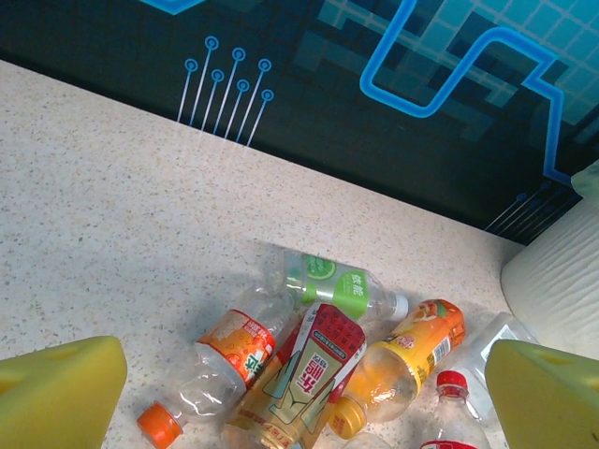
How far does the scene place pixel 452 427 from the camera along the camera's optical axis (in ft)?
1.104

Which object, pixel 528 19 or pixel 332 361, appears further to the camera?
pixel 528 19

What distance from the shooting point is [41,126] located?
425mm

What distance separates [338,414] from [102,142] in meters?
0.406

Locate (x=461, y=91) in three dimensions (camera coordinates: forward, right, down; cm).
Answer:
(52.4, 23.5, -19.3)

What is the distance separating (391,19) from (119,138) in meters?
0.378

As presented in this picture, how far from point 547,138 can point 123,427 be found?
684 mm

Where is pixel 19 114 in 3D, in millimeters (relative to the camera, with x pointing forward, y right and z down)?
(422, -329, -128)

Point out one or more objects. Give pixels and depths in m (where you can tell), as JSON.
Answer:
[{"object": "orange-capped clear bottle", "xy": [225, 360]}, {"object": "red-labelled bottle", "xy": [314, 369], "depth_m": 0.293}, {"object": "green-labelled bottle", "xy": [337, 285], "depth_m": 0.375}, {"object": "orange juice bottle", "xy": [412, 355], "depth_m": 0.349}]

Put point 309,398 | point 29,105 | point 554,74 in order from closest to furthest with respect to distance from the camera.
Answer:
point 309,398
point 29,105
point 554,74

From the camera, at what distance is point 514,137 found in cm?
58.0

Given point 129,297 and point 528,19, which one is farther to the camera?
point 528,19

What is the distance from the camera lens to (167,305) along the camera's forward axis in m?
0.347

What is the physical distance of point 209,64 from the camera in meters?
0.489

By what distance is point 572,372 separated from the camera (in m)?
0.071

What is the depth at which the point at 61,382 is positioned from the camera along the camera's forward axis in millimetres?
71

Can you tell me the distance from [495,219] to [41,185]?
0.733 meters

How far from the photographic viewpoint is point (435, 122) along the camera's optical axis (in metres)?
0.558
